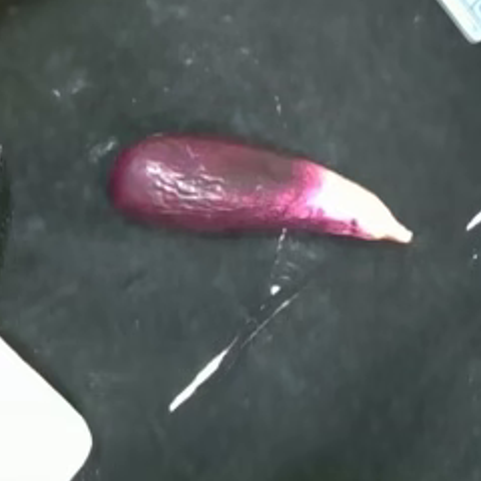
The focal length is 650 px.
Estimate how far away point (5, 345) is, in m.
0.265
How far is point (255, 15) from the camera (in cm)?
37.6
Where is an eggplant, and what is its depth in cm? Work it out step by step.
Position in the image: (251, 189)
Opposite edges: (259, 231), (264, 149)
Apparent span = √((264 − 259)² + (231 − 149)²) = 82 px
Actual span ≈ 4.0 cm
Depth = focal length × actual span / apparent span = 650 × 4.0 / 82 = 31.7 cm
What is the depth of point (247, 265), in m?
0.331
